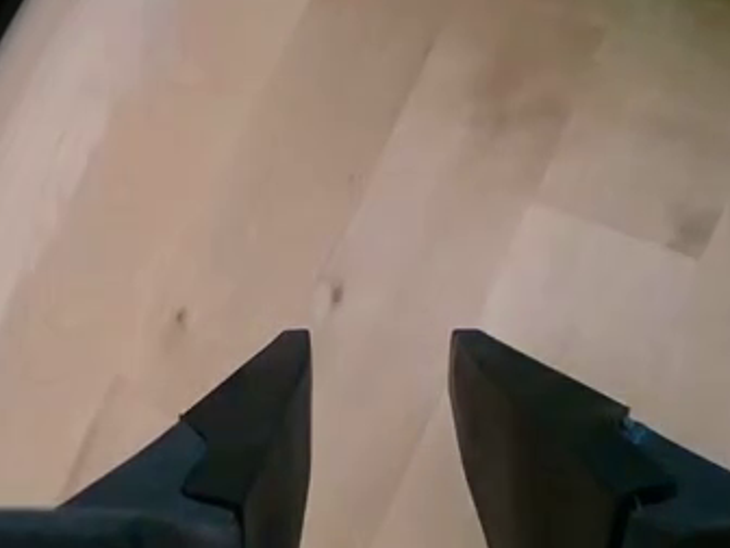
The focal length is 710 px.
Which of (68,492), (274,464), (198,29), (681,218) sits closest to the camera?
(274,464)

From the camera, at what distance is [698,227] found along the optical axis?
7.56 inches

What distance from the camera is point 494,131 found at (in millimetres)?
209

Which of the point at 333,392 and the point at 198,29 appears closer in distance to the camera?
the point at 333,392

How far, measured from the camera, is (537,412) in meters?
0.079

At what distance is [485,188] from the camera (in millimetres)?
206

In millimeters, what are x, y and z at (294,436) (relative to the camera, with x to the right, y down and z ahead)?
(-8, 19, 83)

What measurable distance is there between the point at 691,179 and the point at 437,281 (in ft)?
0.242

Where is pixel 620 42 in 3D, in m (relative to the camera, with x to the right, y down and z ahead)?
(0.074, -0.067, 0.207)

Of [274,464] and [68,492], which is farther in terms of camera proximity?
[68,492]

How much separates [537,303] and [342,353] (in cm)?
5.6

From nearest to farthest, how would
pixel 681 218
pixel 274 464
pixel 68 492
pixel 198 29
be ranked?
pixel 274 464 < pixel 681 218 < pixel 68 492 < pixel 198 29

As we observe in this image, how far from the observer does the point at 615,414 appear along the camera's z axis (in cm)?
8.0

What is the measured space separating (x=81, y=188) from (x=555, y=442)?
205mm

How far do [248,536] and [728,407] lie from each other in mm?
158

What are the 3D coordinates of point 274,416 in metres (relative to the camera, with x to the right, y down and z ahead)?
(-0.010, 0.015, 0.075)

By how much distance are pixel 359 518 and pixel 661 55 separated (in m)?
0.155

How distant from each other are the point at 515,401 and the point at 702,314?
0.412 ft

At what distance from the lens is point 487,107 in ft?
0.693

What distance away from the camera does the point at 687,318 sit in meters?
0.188

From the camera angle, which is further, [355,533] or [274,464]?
[355,533]

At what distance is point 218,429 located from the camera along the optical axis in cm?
7.2

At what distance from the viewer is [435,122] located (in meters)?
0.213
